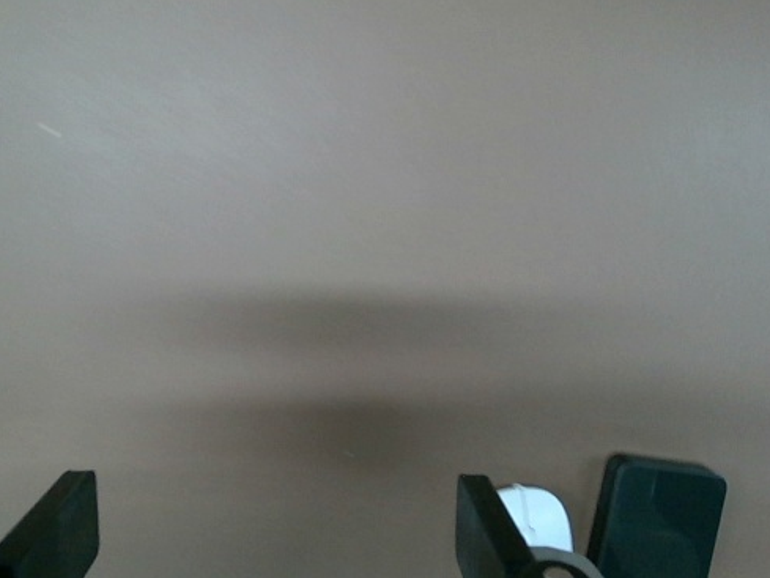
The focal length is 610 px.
In the gripper's frame of reference, is the white mouse up or down from the jaws' axis, and how much? Give it in cm.
=> To bring the jaws onto the white mouse vertically in the wrist view, the gripper should travel 11.1 cm down.
If the gripper moves 27 cm in the direction it points, is it still short of the white mouse, or not? Reply YES or NO.
=> NO.
Where does the white mouse sit, left or right, with respect to the gripper?
=> In this image, the white mouse sits on the gripper's right.
